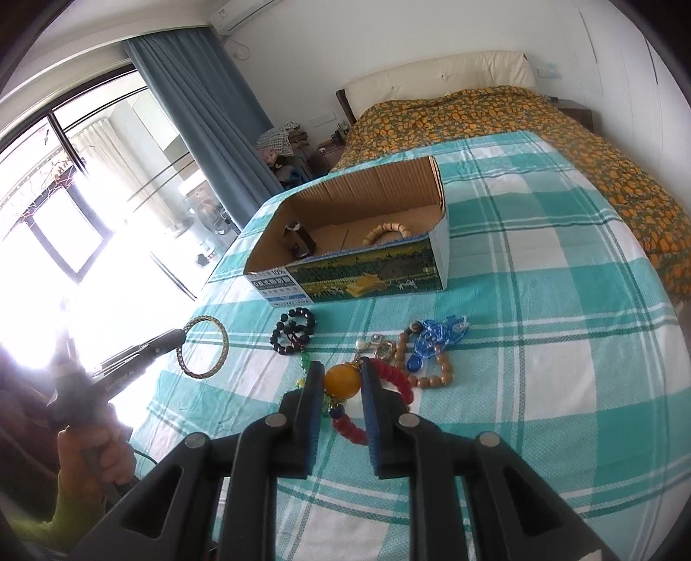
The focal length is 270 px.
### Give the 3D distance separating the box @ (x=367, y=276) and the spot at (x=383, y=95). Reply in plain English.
Around 85.9 inches.

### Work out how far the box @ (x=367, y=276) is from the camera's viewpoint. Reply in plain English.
The camera is 12.3 inches from the box @ (x=367, y=276).

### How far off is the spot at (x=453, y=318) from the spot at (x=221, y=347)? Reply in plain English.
That's roughly 14.5 inches.

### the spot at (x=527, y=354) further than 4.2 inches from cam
Yes.

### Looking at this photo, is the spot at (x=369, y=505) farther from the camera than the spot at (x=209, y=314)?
No.

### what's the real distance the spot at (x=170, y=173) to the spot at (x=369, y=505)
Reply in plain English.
Just about 122.0 inches.

